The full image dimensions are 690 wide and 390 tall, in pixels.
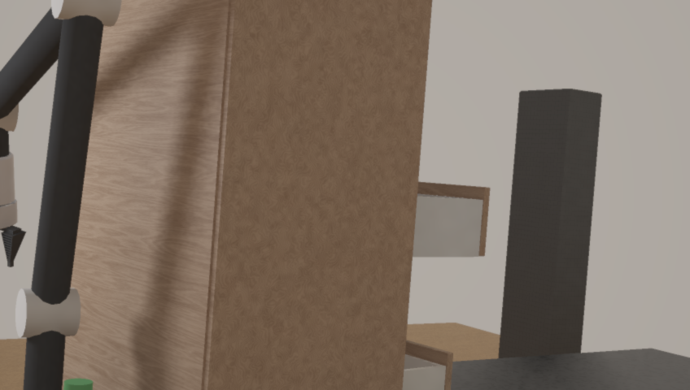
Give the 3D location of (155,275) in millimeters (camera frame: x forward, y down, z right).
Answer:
(1180, 105, -247)

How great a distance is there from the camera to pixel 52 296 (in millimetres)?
1146

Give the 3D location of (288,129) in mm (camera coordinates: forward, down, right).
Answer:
(1123, -81, -70)

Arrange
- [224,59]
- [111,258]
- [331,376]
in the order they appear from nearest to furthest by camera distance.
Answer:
[224,59], [331,376], [111,258]

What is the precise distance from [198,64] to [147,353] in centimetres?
38.2

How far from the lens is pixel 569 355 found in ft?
6.904

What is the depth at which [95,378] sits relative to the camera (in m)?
1.305

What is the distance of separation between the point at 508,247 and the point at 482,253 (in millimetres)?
1193

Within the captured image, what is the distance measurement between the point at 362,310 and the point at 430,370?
0.197 m

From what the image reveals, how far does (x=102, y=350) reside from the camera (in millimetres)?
1290

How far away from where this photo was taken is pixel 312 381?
3.854 feet

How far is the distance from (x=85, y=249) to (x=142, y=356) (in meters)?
0.235

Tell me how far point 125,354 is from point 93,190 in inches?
10.13

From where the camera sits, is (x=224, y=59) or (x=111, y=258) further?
(x=111, y=258)

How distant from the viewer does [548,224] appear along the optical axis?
244.1cm

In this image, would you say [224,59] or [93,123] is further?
[93,123]

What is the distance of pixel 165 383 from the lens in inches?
45.13

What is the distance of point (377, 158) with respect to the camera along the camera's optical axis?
1219mm

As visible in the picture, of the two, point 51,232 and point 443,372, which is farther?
point 443,372

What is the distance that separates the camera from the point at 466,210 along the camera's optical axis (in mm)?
1375

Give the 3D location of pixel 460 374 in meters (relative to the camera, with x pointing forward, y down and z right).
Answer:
(1.814, 0.359, 0.232)

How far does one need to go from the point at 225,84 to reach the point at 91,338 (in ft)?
1.573

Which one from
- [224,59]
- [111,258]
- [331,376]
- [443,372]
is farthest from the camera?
[443,372]
